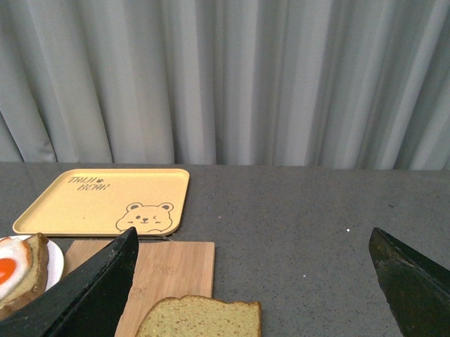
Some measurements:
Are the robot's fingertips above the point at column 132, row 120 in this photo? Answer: No.
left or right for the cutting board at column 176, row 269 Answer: The answer is left.
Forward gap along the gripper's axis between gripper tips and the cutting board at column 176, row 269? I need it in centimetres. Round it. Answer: Looks like 21 cm.
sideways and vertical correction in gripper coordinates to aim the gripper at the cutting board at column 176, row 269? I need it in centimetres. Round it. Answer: The gripper should go 8 cm left and 27 cm down.
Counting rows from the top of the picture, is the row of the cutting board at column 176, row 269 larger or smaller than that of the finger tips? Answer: The row number is larger for the cutting board at column 176, row 269.
